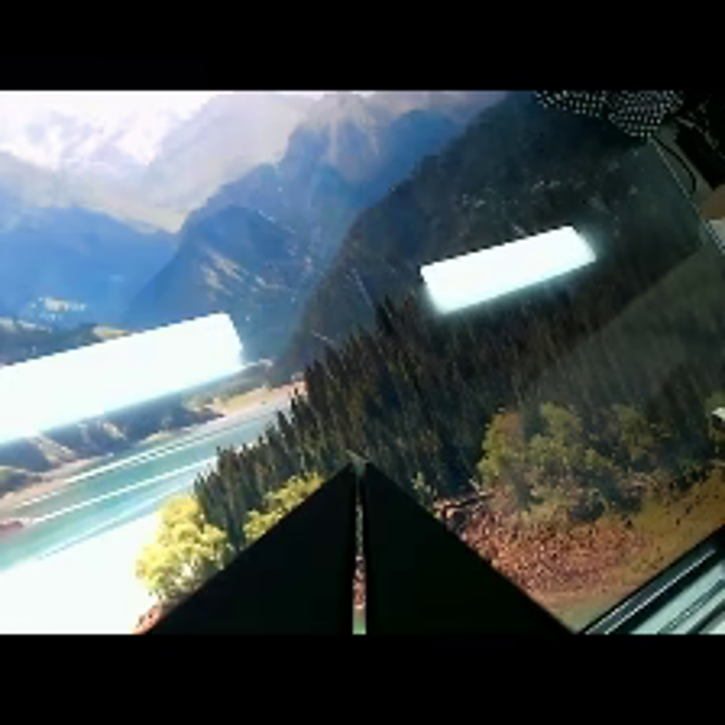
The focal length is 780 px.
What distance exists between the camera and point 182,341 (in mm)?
671

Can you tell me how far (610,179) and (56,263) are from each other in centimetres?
73.9

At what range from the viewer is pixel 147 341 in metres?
0.655

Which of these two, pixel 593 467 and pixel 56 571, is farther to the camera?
pixel 593 467

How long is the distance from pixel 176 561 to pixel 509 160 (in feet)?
2.116

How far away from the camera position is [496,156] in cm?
95.4

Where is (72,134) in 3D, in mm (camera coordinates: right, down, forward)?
(-234, -213, 685)

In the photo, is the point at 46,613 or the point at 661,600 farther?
the point at 661,600

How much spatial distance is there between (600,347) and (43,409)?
61.3cm

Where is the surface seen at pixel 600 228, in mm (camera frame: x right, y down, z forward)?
(334, -188, 991)

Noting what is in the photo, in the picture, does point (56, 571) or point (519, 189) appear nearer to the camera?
point (56, 571)

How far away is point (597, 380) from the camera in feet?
2.878

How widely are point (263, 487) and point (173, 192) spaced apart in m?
0.286

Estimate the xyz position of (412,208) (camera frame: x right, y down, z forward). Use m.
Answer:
(0.082, -0.184, 0.858)

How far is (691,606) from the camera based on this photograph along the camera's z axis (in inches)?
31.69

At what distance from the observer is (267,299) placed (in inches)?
28.70

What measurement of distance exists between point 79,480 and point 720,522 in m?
0.692

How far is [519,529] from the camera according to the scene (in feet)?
2.468

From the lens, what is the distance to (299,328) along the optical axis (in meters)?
0.733

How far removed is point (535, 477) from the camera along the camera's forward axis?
78.7 centimetres

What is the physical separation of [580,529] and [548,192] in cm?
42.7
